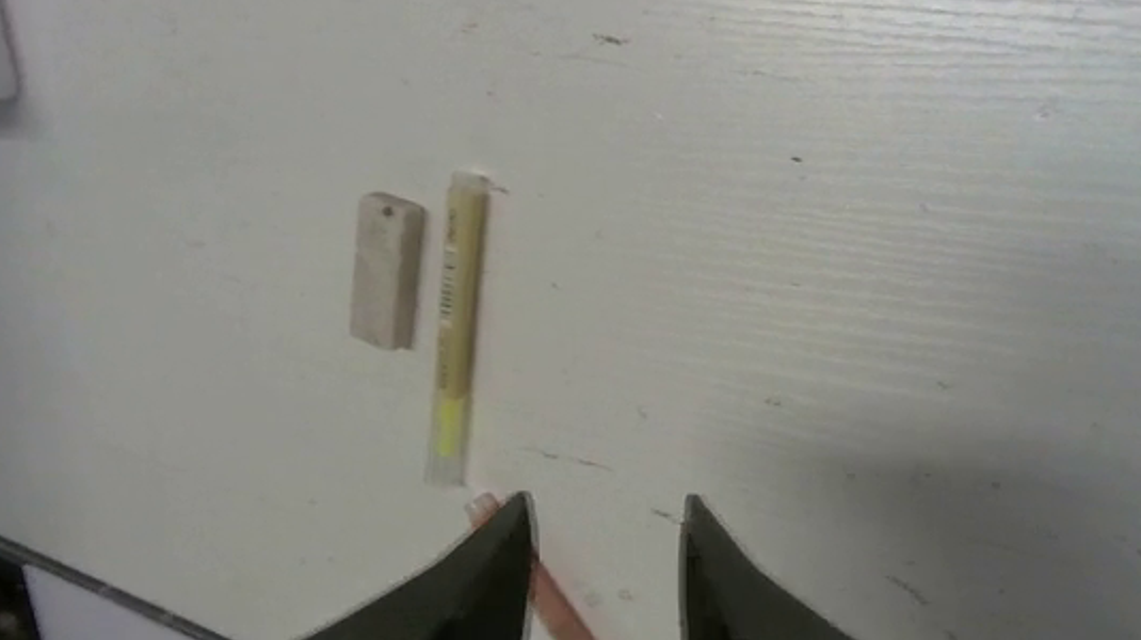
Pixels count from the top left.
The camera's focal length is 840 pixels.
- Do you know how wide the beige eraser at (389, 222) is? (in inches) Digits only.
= 0.9
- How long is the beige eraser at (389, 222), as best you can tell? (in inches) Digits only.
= 2.2
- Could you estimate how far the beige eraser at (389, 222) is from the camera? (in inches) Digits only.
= 11.5
